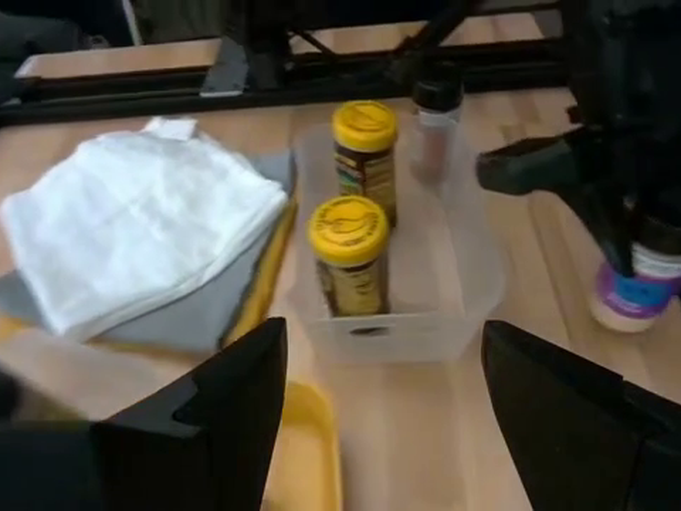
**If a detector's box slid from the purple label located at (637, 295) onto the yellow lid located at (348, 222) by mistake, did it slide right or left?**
Left.

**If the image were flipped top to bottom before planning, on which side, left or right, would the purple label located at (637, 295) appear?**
Right.

